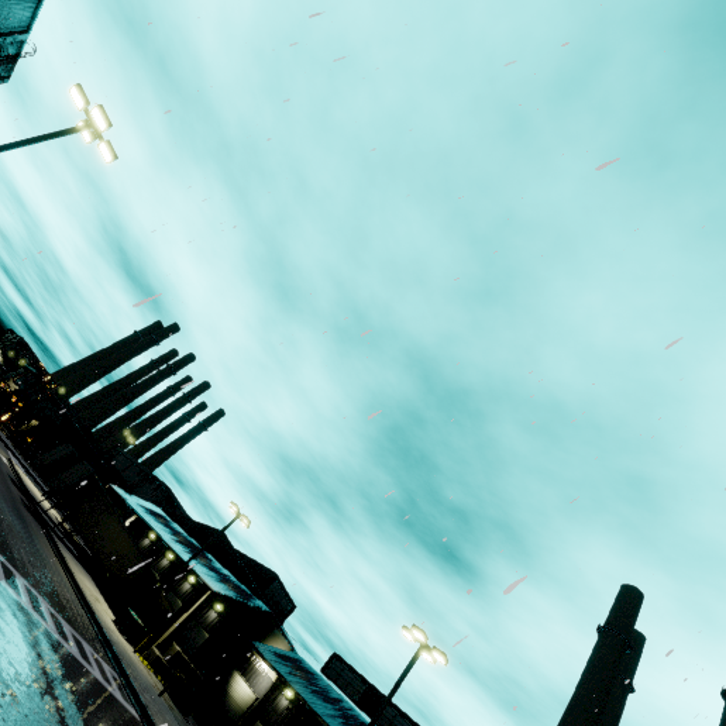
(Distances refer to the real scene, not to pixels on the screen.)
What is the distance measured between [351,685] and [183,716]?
16735 millimetres

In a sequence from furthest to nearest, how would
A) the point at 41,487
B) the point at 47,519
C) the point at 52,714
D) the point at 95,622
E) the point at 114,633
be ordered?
1. the point at 41,487
2. the point at 47,519
3. the point at 114,633
4. the point at 95,622
5. the point at 52,714

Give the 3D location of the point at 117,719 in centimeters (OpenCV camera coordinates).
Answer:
(-801, 1151, 1428)

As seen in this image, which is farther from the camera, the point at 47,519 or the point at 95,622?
the point at 47,519

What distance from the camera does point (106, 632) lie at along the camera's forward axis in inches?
859

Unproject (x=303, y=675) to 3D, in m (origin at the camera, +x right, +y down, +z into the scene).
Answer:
(-4.69, 23.62, 34.14)

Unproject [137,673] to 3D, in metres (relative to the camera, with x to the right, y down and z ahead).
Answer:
(-11.26, 15.28, 21.83)

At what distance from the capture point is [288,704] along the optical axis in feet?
117

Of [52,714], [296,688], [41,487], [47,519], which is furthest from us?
[41,487]

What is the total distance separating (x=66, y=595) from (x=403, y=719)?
90.9 ft

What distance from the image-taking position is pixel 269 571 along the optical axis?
132ft

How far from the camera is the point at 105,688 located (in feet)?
51.0

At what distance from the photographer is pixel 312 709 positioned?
2895 cm

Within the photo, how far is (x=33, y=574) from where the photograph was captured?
17.9 meters

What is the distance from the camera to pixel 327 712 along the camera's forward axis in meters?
30.0

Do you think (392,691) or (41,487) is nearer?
(392,691)

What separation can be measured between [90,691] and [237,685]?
2566 cm

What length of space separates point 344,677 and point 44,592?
3032 centimetres

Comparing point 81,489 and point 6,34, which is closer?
point 6,34

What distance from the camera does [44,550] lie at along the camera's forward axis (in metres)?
24.6

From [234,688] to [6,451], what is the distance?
36161mm

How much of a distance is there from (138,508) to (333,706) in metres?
26.2

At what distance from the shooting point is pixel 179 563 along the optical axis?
43.5 metres
